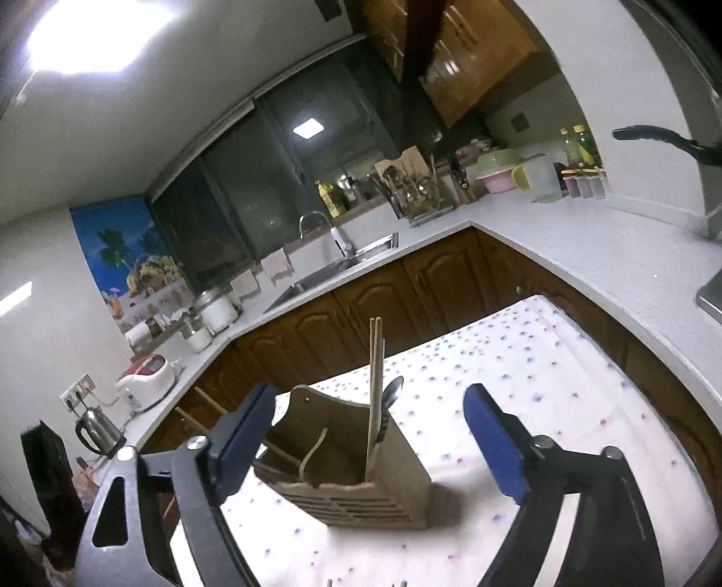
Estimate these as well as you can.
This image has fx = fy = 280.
**Question:** How far into the scene is the spot at x=307, y=116, counting from the camera (feet)?
**Answer:** 5.2

**Question:** How much farther than the spot at x=472, y=256 is the spot at x=417, y=342 from the camera (feet)?
**Answer:** 0.7

**Question:** Where along the depth axis is the spot at x=182, y=261, counting from the camera (feet)?
**Answer:** 6.7

**Question:** Which one is farther, camera-wise: the spot at x=322, y=331 or the spot at x=481, y=249?
**Answer:** spot at x=322, y=331

